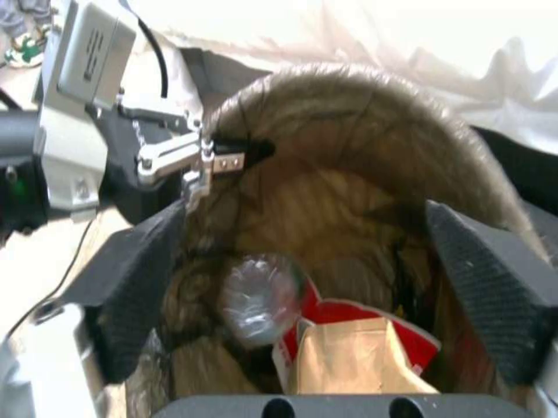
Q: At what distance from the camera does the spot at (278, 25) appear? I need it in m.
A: About 0.58m from the camera.
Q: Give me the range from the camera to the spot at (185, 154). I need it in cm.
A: Maybe 22cm.
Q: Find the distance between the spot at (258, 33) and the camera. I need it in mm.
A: Around 637mm.
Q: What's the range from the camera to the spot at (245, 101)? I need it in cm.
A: 23cm.
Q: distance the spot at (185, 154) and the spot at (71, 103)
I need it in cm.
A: Straight line: 7cm.
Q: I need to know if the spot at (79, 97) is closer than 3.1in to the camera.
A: no
